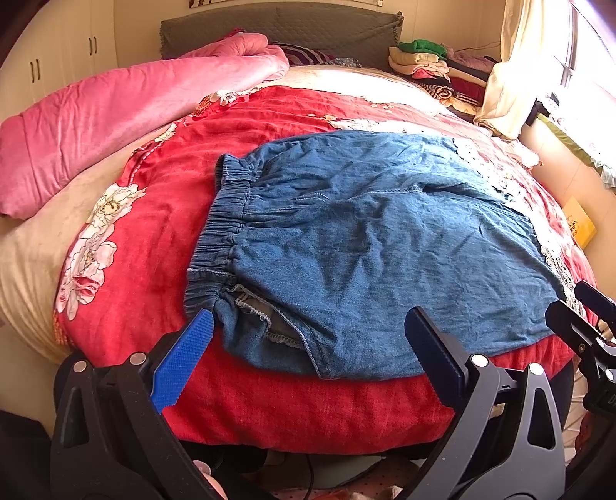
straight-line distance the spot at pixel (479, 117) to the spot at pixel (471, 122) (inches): 3.2
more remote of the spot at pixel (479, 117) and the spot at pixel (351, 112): spot at pixel (479, 117)
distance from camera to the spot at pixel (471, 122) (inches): 51.3
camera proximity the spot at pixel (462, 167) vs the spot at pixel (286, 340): spot at pixel (286, 340)
